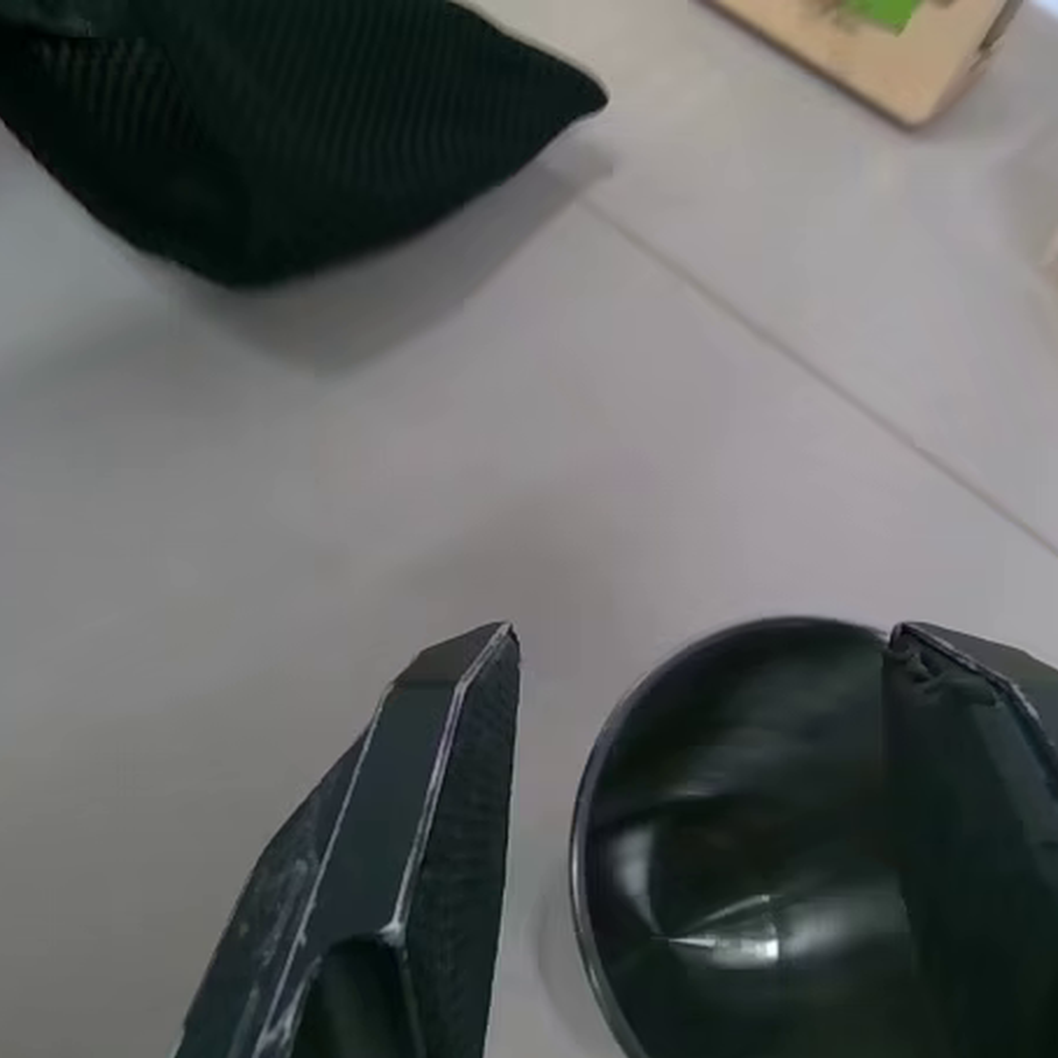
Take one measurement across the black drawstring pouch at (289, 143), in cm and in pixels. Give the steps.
True size ≈ 13.1 cm
Opposite edges: (24, 143), (546, 143)
Size in the image = 546 - 24 = 522 px
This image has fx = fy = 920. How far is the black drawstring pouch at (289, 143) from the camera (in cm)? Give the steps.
Distance from the camera = focal length × true size / size in the image = 920 × 13.1 / 522 = 23.1 cm
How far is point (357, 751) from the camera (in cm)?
7.2
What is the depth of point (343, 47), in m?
0.231
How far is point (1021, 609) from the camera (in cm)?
24.3
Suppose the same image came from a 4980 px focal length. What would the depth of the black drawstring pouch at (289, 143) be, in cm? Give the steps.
Distance from the camera = focal length × true size / size in the image = 4980 × 13.1 / 522 = 125.0 cm
